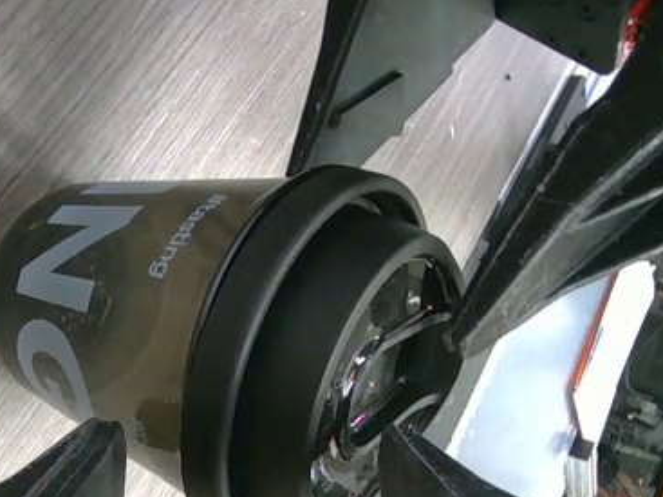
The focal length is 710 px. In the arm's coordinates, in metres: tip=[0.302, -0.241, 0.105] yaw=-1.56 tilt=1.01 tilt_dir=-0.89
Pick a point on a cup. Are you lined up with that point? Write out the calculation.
Cup: at (145, 318)
Going straight down, the gripper lands at: (249, 436)
Offset right in the image ≈ -0.012 m
Offset up in the image ≈ 0.025 m
Image right, in the arm's axes = (cos(yaw), sin(yaw)) = (cos(-1.56), sin(-1.56)) = (0.011, -1.000)
Image up, in the arm's axes = (-sin(yaw), cos(yaw)) = (1.000, 0.011)
Move = offset right * image right + offset up * image up = -0.012 * (0.011, -1.000) + 0.025 * (1.000, 0.011) = (0.025, 0.012) m
Goal = tip + move = (0.302, -0.241) + (0.025, 0.012) = (0.327, -0.229) m
Distance to move = sqrt(0.025^2 + 0.012^2) = 0.028 m
Lined up (within 0.02 m)? 0.028 >= 0.02, so no
